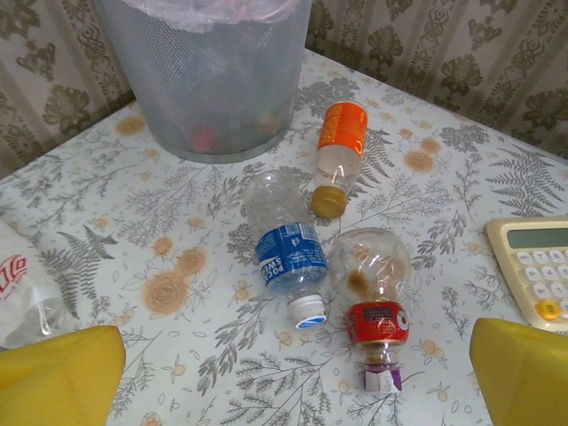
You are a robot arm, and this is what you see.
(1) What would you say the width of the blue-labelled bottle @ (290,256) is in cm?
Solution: 6.1 cm
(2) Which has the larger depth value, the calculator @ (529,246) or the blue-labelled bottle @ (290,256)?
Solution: the calculator
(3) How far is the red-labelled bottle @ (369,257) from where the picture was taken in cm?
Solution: 32.0 cm
